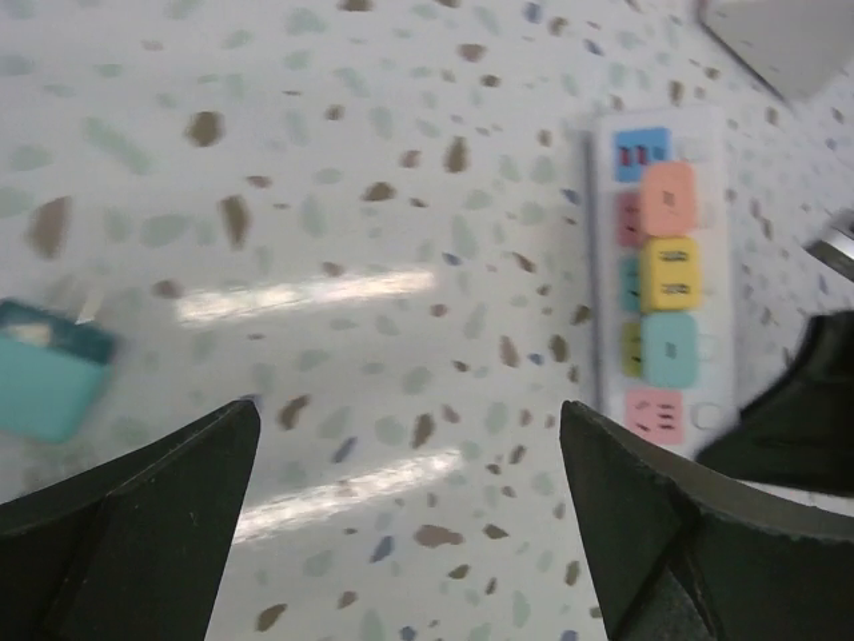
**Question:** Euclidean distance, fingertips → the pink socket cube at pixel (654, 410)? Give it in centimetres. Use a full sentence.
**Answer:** The Euclidean distance from the gripper fingertips to the pink socket cube at pixel (654, 410) is 22.6cm.

